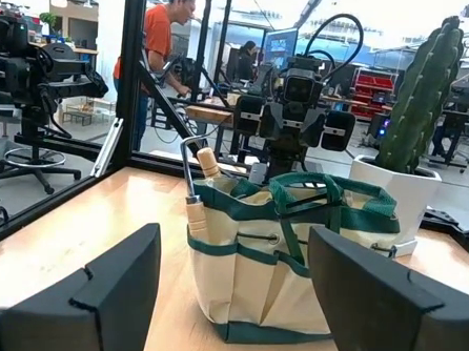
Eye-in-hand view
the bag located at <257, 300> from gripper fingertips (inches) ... 9.1
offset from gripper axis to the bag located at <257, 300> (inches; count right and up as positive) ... [1.5, -6.2]
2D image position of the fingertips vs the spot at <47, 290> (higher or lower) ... higher
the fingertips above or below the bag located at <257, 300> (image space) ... above
